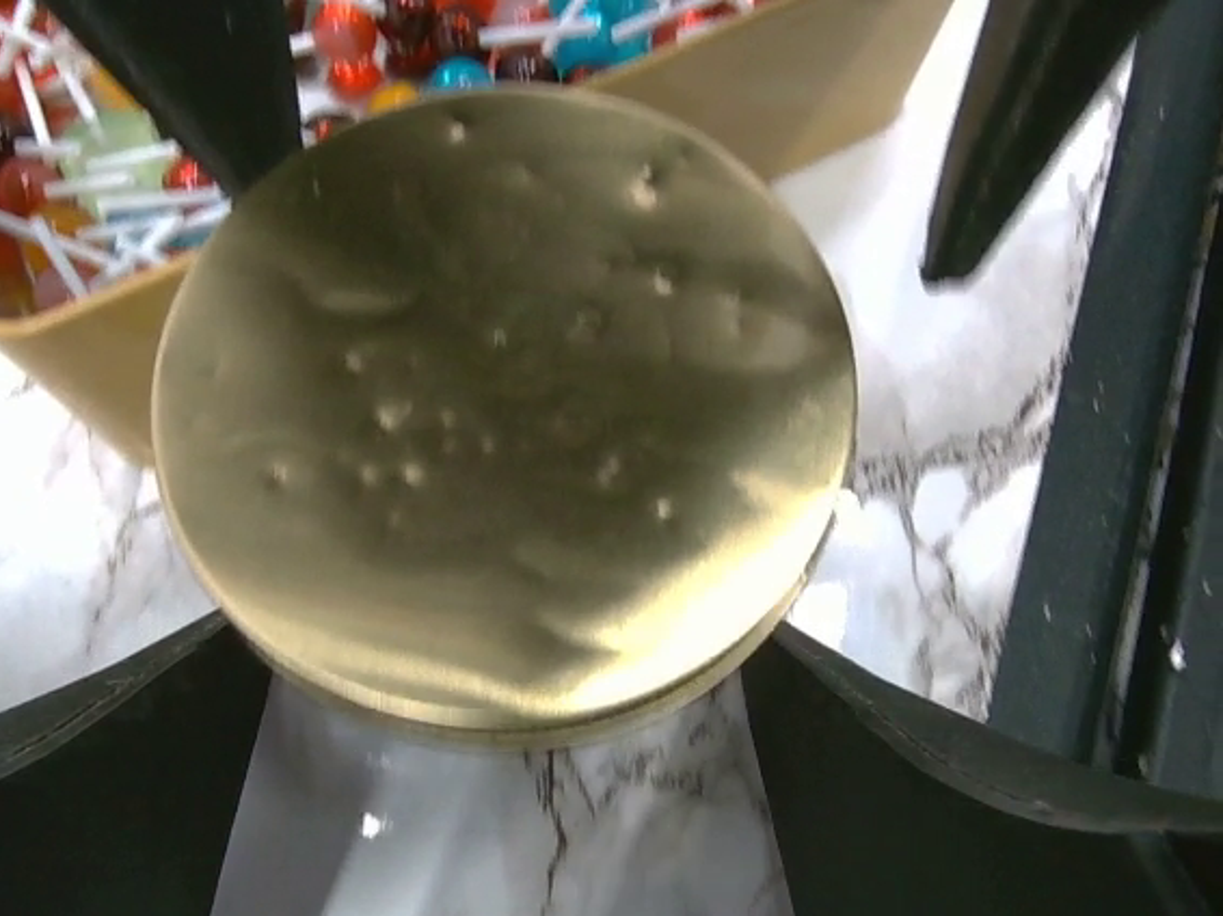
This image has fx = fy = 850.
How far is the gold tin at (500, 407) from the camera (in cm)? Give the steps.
Physical size: about 7.9 cm
Opposite edges: (175, 304), (830, 513)
Apparent size = sqrt((830 - 175)^2 + (513 - 304)^2) = 688 px
Depth = focal length * physical size / apparent size = 850 * 7.9 / 688 = 9.8 cm
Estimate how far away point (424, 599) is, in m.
0.088
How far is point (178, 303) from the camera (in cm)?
10.0
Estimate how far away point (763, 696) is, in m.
0.136
